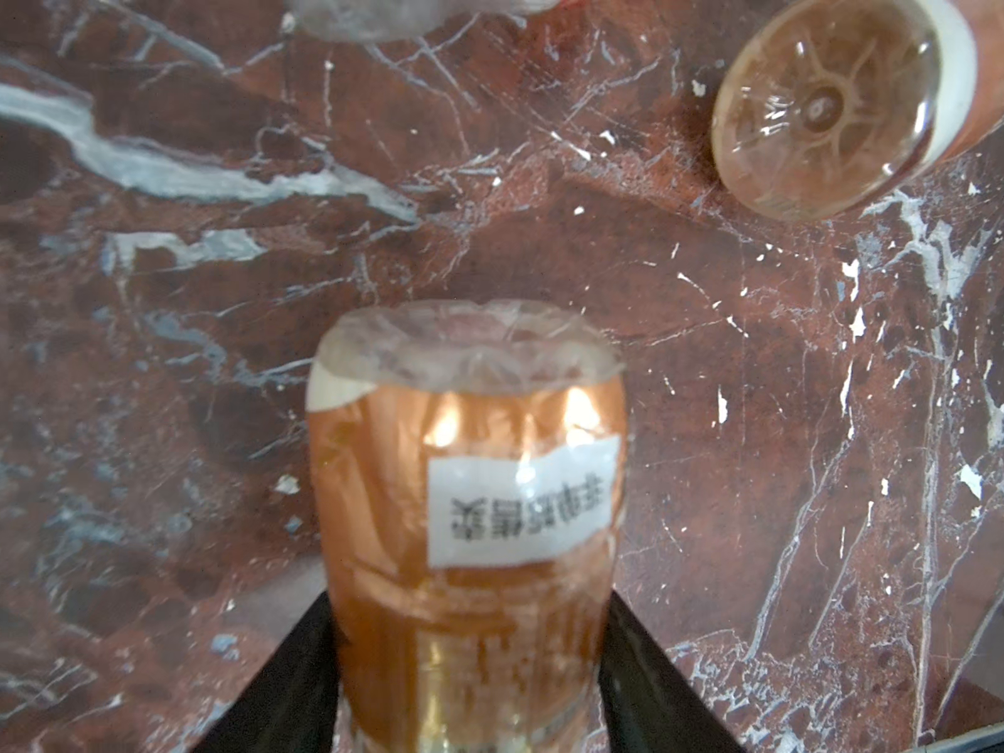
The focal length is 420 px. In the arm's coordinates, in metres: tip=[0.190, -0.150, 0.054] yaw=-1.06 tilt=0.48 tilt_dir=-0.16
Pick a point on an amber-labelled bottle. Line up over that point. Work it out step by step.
Amber-labelled bottle: pixel (865, 87)
Where the gripper would land: (419, 526)
Gap right in the picture ~ 0.105 m
Gap up in the picture ~ 0.116 m
Picture right, in the arm's axes = (cos(yaw), sin(yaw)) = (cos(-1.06), sin(-1.06)) = (0.489, -0.872)
Picture up, in the arm's axes = (-sin(yaw), cos(yaw)) = (0.872, 0.489)
Move = gap right * picture right + gap up * picture up = 0.105 * (0.489, -0.872) + 0.116 * (0.872, 0.489) = (0.152, -0.035) m
New position = tip + move = (0.190, -0.150) + (0.152, -0.035) = (0.342, -0.185) m
Length of the move = sqrt(0.152**2 + (-0.035)**2) = 0.156 m
Lined up already (within 0.02 m)? 0.156 >= 0.02, so no
